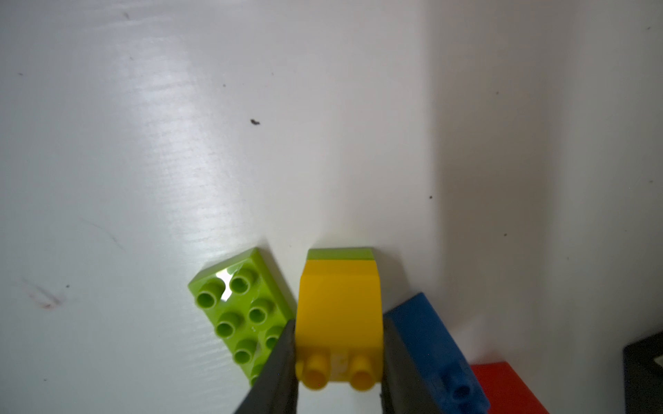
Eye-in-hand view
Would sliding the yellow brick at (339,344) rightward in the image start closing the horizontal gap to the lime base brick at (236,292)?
no
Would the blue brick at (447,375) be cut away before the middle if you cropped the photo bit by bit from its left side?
no
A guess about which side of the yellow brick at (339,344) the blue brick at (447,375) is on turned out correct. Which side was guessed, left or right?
right
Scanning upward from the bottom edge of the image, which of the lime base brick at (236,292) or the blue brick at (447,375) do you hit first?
the blue brick
